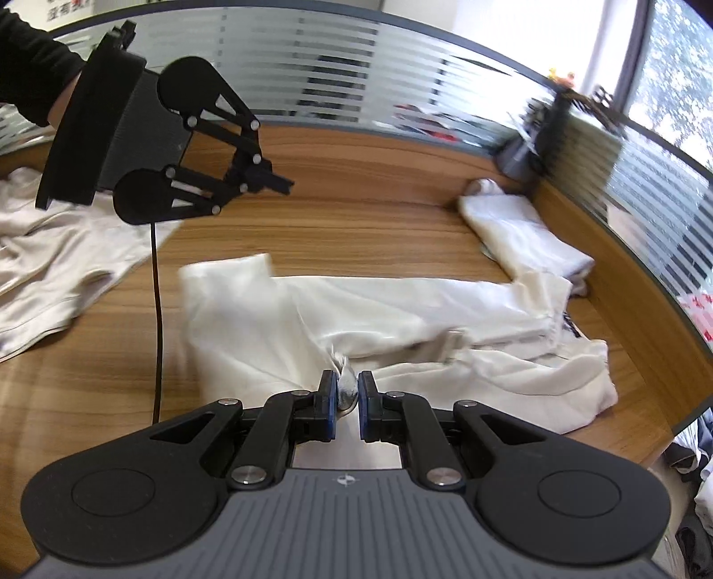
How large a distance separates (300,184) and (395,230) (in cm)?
17.4

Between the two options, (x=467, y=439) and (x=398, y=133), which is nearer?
(x=467, y=439)

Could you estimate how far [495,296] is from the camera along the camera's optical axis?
0.432 meters

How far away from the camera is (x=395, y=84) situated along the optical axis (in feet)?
1.458

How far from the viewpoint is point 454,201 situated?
2.035 feet

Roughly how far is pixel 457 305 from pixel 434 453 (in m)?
0.366

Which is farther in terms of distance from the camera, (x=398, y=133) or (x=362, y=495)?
(x=398, y=133)

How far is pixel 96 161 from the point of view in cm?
11.5

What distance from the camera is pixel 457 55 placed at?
41.6 centimetres

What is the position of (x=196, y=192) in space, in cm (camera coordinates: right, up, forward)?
(-10.9, 7.8, 20.1)

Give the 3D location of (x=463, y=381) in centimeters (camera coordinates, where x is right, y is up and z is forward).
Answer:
(10.4, -7.3, 30.1)

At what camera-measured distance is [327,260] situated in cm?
43.3

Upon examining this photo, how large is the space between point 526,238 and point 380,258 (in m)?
0.272

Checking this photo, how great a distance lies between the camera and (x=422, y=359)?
1.041 ft

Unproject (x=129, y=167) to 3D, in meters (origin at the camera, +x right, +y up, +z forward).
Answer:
(-0.139, 0.085, 0.158)

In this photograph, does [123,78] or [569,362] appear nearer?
[123,78]

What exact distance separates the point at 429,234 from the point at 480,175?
0.626ft

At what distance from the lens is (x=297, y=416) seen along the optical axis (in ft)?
0.301

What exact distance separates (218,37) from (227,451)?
0.514 m

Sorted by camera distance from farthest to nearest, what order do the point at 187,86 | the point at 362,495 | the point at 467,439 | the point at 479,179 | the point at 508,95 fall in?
the point at 479,179
the point at 508,95
the point at 187,86
the point at 467,439
the point at 362,495

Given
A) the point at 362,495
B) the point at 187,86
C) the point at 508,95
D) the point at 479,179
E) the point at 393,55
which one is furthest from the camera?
the point at 479,179

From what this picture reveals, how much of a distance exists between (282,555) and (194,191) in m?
0.230

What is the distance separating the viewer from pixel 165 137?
16.7 cm
